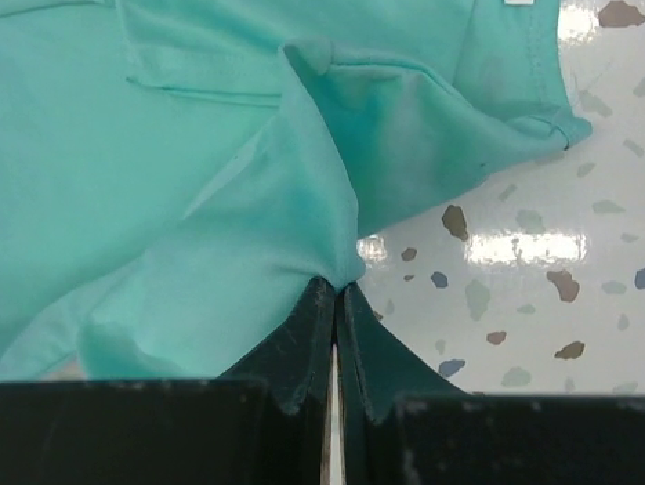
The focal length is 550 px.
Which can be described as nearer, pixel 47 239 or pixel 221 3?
pixel 221 3

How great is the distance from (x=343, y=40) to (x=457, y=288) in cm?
13.5

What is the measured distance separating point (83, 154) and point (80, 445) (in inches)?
11.26

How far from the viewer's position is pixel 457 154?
9.16 inches

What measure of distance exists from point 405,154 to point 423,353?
0.376 feet

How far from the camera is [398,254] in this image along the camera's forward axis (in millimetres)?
279

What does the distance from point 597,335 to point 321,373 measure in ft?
0.77

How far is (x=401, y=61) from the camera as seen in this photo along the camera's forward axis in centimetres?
22.6

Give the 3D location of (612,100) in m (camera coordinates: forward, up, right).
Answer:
(0.244, 0.066, 0.135)

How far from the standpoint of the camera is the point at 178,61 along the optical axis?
26.2 centimetres

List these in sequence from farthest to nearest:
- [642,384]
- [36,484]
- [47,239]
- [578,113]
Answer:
[47,239] > [642,384] > [578,113] > [36,484]

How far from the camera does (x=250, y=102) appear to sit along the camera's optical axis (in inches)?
10.53

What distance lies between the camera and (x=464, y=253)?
273 mm

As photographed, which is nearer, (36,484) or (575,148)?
(36,484)

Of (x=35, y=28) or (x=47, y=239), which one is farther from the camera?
(x=47, y=239)

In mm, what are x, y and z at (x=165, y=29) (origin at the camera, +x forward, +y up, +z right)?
(259, 102, -76)

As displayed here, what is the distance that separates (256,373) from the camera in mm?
84

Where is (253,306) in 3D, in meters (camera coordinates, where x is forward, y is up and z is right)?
(0.179, -0.021, -0.022)

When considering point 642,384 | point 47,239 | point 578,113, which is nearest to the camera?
point 578,113

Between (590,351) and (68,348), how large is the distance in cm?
27.9

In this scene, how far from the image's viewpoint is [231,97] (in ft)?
0.88

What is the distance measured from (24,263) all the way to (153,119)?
115 mm

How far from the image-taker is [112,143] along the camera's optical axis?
0.28m
